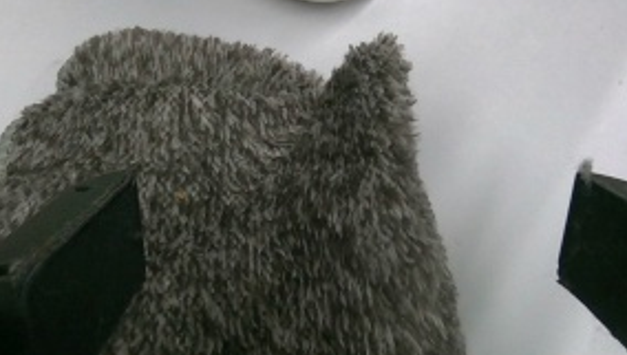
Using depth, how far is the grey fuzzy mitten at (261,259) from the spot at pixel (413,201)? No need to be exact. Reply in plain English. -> Roughly 40 millimetres.
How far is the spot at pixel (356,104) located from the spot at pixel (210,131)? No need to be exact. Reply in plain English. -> Looks like 42 millimetres.
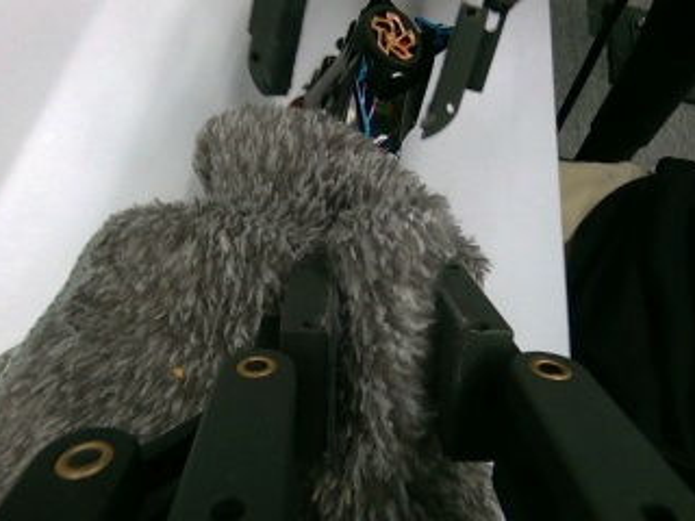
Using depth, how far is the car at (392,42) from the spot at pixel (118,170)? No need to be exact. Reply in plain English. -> Roughly 123 millimetres.
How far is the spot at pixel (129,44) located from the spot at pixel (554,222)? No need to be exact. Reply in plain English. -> Looks like 213 millimetres.
